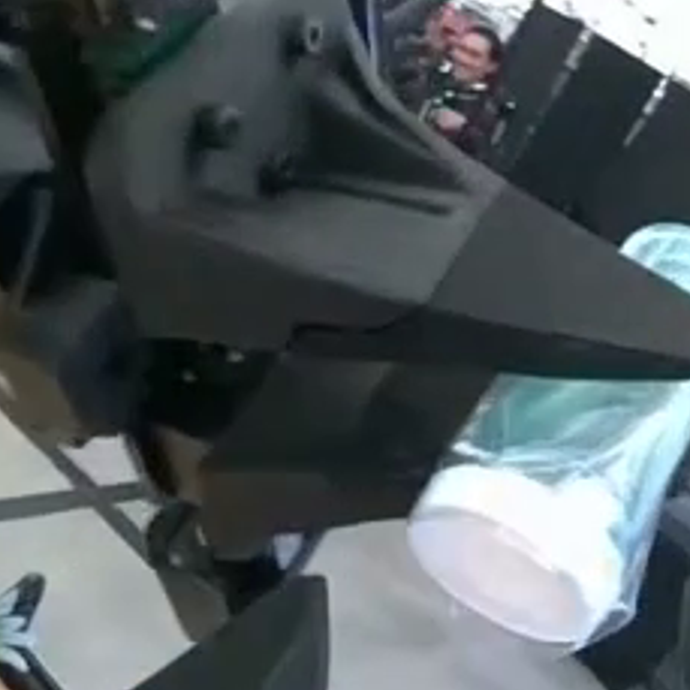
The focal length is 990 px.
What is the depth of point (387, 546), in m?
3.081
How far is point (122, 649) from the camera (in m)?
2.143
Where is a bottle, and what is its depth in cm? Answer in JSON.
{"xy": [604, 441], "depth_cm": 12.8}
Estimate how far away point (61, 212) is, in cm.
14.6
